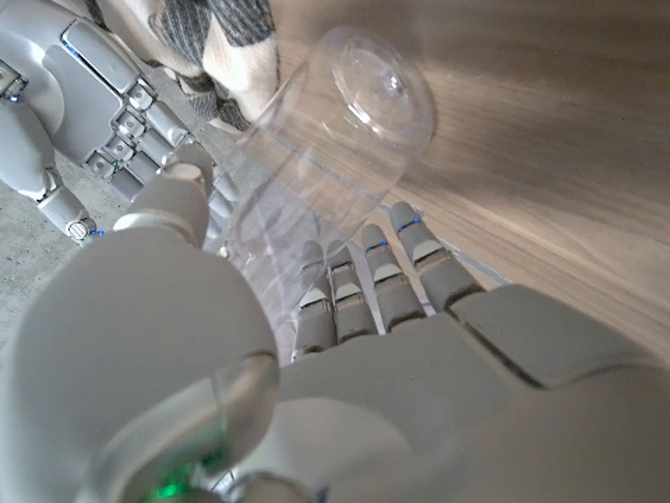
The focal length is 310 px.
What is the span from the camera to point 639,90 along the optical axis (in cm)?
8.5

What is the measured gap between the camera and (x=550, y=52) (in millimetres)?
93

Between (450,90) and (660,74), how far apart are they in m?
0.062

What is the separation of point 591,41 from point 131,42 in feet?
0.987

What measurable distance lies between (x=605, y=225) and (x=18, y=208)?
845mm

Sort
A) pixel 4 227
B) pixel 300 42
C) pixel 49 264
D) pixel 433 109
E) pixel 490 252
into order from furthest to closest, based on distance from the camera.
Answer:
pixel 49 264, pixel 4 227, pixel 490 252, pixel 300 42, pixel 433 109

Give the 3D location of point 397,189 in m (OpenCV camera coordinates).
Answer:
(0.047, -0.044, 0.248)

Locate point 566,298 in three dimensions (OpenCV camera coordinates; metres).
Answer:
(0.132, 0.025, 0.189)

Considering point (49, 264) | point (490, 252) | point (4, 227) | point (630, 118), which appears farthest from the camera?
point (49, 264)

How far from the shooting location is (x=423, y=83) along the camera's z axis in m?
0.136

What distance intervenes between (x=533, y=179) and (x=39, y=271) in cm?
89.0

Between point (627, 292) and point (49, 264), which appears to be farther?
point (49, 264)

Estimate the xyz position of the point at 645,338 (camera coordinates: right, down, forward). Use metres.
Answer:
(0.152, 0.040, 0.165)

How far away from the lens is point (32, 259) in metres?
0.617

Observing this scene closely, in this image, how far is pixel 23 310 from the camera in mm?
647

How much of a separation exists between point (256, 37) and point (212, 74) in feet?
0.160

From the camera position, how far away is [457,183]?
0.180 meters

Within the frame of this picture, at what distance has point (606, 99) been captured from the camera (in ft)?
0.303

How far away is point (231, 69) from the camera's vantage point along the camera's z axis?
212 mm

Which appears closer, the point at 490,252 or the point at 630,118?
the point at 630,118

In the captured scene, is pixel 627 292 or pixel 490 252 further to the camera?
pixel 490 252

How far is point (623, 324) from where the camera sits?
0.558 feet

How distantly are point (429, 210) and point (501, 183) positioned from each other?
83 millimetres
